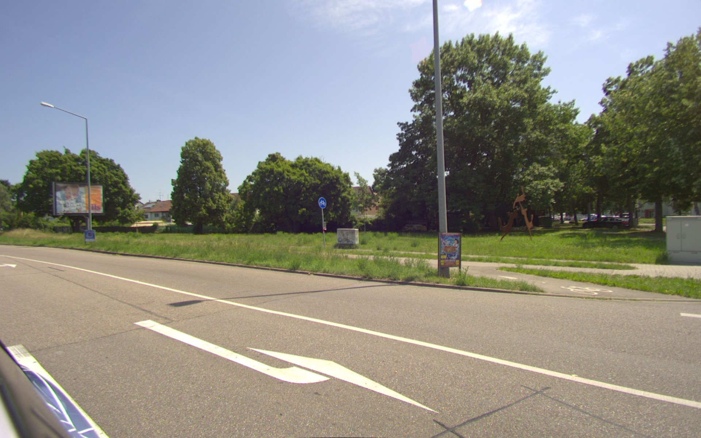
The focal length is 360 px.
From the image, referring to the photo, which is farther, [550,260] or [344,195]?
[344,195]

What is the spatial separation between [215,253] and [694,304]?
1824 centimetres

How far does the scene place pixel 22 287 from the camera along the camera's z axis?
31.6 ft

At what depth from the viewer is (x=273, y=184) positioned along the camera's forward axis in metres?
43.6

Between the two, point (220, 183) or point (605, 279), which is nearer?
point (605, 279)

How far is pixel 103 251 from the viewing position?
23.2 meters

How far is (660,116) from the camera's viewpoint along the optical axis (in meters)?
18.5

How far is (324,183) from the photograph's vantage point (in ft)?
148

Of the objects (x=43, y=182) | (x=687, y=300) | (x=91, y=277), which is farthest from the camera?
(x=43, y=182)

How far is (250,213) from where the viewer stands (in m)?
51.4

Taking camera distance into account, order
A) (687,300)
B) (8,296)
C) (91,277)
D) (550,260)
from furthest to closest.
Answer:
(550,260), (91,277), (8,296), (687,300)

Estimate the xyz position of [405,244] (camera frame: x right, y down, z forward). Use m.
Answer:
(3.90, 1.70, 23.65)

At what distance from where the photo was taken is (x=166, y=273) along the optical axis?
12274 millimetres

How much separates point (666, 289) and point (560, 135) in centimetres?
3222

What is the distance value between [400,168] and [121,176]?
52110 millimetres

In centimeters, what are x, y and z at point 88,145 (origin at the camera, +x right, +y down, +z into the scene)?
(-1950, -536, 2767)

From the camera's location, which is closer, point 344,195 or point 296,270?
point 296,270

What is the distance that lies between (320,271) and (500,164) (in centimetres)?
2996

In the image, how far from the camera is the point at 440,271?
10.8 m

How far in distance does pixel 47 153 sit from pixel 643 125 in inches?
3287

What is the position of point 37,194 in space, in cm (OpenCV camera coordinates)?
(-4922, -362, 5825)

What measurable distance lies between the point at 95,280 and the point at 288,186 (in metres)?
32.6

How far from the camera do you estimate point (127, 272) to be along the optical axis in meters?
13.0
